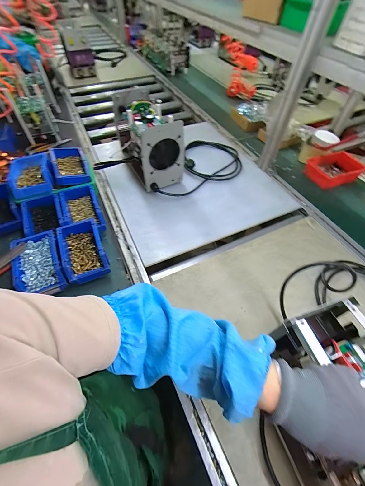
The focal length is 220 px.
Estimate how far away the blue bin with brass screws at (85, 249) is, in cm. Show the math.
Edge pixels: (72, 223), (91, 281)
Physical size ≈ 16.4 cm
Apparent size = sqrt((91 - 72)^2 + (281 - 223)^2) = 61 px
Depth = focal length * physical size / apparent size = 220 * 16.4 / 61 = 59.1 cm
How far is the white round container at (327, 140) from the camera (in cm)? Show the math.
Edge pixels: (311, 139), (339, 139)
Physical size ≈ 11.7 cm
Apparent size = 339 - 311 = 28 px
Depth = focal length * physical size / apparent size = 220 * 11.7 / 28 = 91.9 cm
